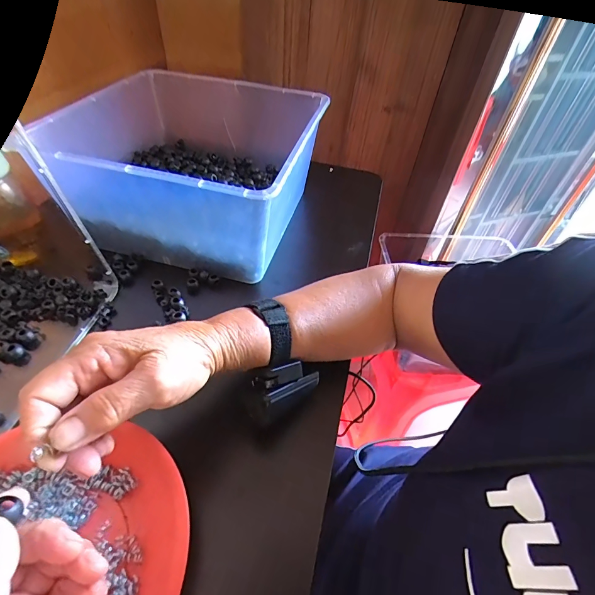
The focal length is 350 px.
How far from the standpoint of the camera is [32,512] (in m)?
0.256

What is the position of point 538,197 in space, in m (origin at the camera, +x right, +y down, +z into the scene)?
(0.602, -0.250, 0.879)

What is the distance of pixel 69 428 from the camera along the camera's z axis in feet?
0.630

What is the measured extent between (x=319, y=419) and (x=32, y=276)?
0.357 m

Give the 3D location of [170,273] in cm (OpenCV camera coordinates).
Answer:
(-16.4, -3.1, 45.1)

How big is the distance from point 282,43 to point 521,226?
743 mm

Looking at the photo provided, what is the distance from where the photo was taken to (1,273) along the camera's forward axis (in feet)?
1.301

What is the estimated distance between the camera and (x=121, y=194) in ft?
1.244

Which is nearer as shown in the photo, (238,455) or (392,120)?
(238,455)

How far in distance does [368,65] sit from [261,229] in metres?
0.455

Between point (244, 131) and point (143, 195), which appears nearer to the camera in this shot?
point (143, 195)

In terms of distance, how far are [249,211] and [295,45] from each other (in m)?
0.422

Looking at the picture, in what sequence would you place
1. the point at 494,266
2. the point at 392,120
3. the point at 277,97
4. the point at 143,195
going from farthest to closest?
1. the point at 392,120
2. the point at 277,97
3. the point at 143,195
4. the point at 494,266

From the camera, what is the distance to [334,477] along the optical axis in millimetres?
508

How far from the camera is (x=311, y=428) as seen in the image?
0.345 meters

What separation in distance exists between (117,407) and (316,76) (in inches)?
25.25

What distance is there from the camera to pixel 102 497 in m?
0.272

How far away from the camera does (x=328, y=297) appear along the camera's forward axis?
32.5cm

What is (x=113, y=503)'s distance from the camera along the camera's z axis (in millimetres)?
272

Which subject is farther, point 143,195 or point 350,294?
point 143,195

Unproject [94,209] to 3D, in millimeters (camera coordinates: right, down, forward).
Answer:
(-239, -103, 412)

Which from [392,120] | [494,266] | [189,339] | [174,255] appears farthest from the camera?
[392,120]

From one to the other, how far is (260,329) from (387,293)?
13.4 centimetres
